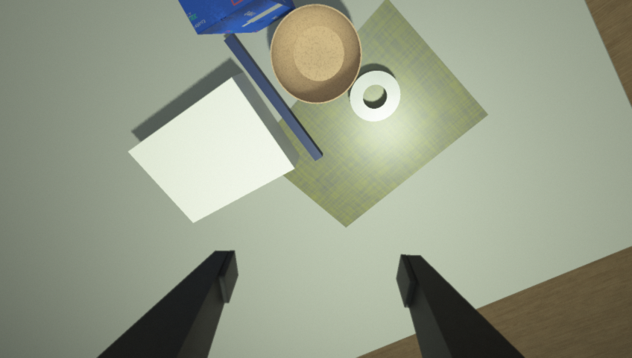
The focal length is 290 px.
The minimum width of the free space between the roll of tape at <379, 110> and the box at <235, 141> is 10.8 cm.
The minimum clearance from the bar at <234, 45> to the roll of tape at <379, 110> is 7.7 cm.
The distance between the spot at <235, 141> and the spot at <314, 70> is 14.5 cm.
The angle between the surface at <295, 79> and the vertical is 30 degrees.
